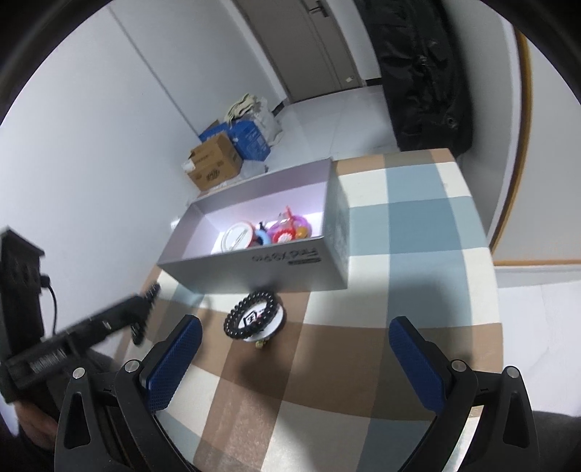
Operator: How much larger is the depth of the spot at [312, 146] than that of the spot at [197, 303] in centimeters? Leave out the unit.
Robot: 102.5
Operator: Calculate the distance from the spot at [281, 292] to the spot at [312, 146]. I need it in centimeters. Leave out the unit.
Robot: 126.2
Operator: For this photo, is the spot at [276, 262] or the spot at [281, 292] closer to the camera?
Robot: spot at [276, 262]
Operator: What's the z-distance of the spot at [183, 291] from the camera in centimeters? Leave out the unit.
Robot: 25.4
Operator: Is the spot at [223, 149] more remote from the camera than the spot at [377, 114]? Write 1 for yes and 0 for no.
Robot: 0
